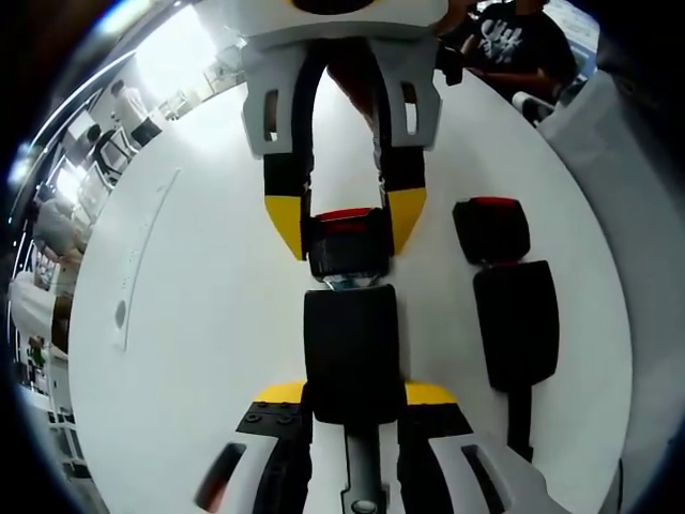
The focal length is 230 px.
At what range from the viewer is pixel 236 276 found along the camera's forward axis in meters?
0.160

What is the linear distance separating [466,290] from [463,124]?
0.664 ft

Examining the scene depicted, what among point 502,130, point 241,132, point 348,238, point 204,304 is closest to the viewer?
point 348,238

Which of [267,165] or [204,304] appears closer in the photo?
[267,165]

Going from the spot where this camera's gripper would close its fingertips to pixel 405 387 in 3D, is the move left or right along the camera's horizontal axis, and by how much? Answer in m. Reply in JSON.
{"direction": "right", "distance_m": 0.021}

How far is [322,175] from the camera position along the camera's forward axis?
18.6cm

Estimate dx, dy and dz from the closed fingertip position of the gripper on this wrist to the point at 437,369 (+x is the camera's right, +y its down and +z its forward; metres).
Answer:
(0.046, -0.001, 0.004)

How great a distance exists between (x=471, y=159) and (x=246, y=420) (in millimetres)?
250

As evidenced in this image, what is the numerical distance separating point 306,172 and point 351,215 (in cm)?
3.8

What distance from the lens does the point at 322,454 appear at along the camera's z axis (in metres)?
0.107

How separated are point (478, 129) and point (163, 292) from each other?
0.385 meters

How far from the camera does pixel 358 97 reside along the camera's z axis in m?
0.106

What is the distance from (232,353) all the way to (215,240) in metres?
0.103

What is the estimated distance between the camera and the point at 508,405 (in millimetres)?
102

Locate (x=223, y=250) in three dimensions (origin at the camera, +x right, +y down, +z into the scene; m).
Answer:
(-0.111, -0.020, 0.172)

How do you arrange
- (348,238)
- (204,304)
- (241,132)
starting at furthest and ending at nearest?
1. (241,132)
2. (204,304)
3. (348,238)

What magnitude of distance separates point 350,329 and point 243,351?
0.282 feet

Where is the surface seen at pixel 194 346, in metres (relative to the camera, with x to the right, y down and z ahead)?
(-0.127, 0.059, 0.143)

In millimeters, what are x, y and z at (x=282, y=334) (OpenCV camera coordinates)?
(-46, 40, 139)

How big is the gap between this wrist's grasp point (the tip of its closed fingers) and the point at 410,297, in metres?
0.059

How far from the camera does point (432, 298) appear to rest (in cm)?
13.6

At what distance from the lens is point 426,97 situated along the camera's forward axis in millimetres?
84

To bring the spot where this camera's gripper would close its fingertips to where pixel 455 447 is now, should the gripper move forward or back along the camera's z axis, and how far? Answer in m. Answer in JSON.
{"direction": "back", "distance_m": 0.067}

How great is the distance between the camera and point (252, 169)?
0.678ft

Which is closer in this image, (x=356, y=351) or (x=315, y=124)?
(x=356, y=351)

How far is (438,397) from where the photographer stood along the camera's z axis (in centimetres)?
8.0
